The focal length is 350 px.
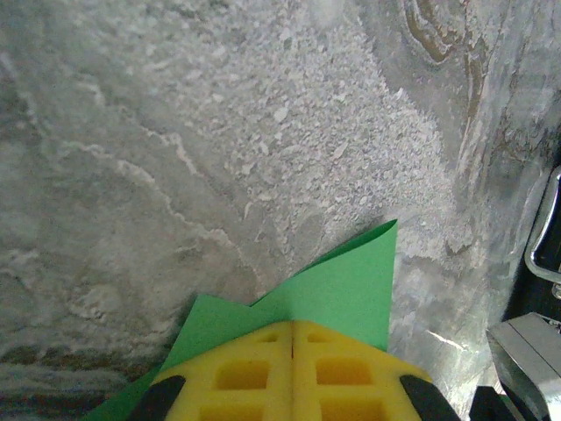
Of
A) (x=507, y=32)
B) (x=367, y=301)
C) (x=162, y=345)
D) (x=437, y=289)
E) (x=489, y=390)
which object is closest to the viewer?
(x=162, y=345)

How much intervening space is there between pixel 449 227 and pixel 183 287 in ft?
0.437

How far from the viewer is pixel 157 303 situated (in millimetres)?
63

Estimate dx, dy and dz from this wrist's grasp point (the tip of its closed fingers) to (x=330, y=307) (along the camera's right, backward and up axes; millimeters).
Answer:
(12, -9, 6)

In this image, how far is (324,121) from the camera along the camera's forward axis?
0.081 metres

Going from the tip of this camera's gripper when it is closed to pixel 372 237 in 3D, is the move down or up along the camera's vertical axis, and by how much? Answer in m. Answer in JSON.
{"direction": "up", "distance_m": 0.027}

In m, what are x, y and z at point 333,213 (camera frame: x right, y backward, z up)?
(0.013, -0.094, -0.001)

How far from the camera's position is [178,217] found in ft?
0.203

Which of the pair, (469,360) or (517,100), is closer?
(517,100)

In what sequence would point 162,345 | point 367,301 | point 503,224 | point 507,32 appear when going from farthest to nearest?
1. point 503,224
2. point 507,32
3. point 367,301
4. point 162,345

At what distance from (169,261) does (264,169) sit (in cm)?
2.6

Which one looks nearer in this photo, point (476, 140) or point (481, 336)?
point (476, 140)

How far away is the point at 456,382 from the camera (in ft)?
0.851

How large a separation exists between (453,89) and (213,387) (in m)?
0.124

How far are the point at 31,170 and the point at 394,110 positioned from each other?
8.9 cm

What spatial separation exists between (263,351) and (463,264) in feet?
0.511

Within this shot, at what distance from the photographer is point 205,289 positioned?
7.0cm

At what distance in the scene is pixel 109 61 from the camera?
0.157 feet

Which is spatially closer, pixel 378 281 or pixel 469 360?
pixel 378 281

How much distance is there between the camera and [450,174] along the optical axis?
14.3 cm

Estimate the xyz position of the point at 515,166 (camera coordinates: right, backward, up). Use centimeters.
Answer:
(14.5, -21.3, 2.8)

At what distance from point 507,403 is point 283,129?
206 mm

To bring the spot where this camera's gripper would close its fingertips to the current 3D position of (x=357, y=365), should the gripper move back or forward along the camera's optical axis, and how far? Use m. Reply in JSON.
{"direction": "back", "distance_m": 0.022}

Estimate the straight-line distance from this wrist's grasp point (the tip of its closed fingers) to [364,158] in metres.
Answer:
0.054

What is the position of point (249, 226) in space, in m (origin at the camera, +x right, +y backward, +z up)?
(-0.008, -0.074, -0.003)

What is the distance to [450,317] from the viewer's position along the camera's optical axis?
201mm

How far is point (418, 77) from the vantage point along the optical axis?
0.346ft
